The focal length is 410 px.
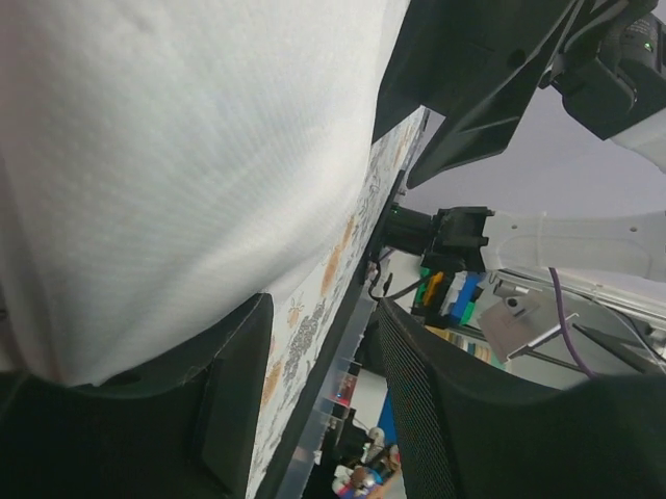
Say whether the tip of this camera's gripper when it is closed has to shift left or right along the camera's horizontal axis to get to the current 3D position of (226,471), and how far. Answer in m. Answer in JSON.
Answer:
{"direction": "left", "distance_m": 0.020}

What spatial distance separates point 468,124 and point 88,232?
0.674 ft

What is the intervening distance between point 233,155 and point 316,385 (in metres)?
0.380

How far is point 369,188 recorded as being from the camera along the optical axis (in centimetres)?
37.8

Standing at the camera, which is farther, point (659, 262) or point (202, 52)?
point (659, 262)

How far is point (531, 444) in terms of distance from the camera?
0.143 feet

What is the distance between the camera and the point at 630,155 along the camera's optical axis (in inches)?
26.95

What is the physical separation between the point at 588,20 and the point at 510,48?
0.131 m

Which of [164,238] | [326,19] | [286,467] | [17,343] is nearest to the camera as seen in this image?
[17,343]

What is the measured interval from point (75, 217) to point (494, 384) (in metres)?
0.076

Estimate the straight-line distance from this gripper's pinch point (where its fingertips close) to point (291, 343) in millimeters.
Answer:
128

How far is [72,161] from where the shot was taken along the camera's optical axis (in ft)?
0.205

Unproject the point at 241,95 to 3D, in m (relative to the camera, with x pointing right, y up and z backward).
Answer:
(-0.019, 0.037, -0.095)

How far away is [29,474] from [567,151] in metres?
0.845

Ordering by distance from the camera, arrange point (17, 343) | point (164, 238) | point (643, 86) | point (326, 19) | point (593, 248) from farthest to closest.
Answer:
point (593, 248), point (643, 86), point (326, 19), point (164, 238), point (17, 343)

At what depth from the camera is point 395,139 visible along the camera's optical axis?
444mm

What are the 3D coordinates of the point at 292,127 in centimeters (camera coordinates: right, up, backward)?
(-1.0, 3.8, -12.2)

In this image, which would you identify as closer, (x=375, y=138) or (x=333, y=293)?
(x=375, y=138)

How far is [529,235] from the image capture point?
0.497 m

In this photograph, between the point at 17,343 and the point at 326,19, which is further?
the point at 326,19

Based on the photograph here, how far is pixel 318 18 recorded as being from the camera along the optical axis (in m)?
0.113

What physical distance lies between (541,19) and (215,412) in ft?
0.730

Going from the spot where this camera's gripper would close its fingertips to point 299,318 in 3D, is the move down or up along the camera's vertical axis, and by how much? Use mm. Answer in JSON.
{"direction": "down", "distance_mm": 24}

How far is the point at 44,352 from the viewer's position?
72 millimetres

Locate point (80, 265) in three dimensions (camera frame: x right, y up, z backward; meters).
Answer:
(-0.042, -0.002, -0.070)

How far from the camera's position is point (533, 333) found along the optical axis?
91.4cm

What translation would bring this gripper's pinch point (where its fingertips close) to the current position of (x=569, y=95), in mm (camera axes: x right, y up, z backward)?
(179, 133, -143)
